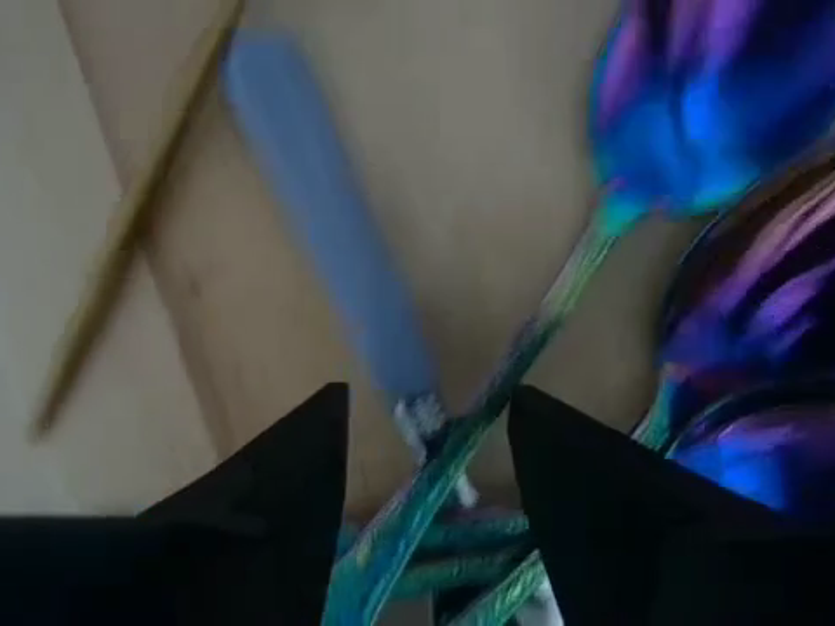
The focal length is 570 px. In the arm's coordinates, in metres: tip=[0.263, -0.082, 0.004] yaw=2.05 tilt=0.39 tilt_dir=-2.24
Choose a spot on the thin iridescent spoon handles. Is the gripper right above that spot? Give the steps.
Thin iridescent spoon handles: at (420, 492)
Going straight down, the gripper lands at: (444, 406)
Gap right in the image ≈ -0.005 m
Gap up in the image ≈ -0.019 m
Image right, in the arm's axes = (cos(yaw), sin(yaw)) = (cos(2.05), sin(2.05)) = (-0.461, 0.887)
Image up, in the arm's axes = (-sin(yaw), cos(yaw)) = (-0.887, -0.461)
Move = gap right × image right + gap up × image up = -0.005 × (-0.461, 0.887) + (-0.019) × (-0.887, -0.461) = (0.019, 0.004) m
New position = tip + move = (0.263, -0.082) + (0.019, 0.004) = (0.282, -0.078) m
Length of the move = √(0.019² + 0.004²) = 0.019 m
Lined up (within 0.02 m)? 0.019 < 0.02, so yes
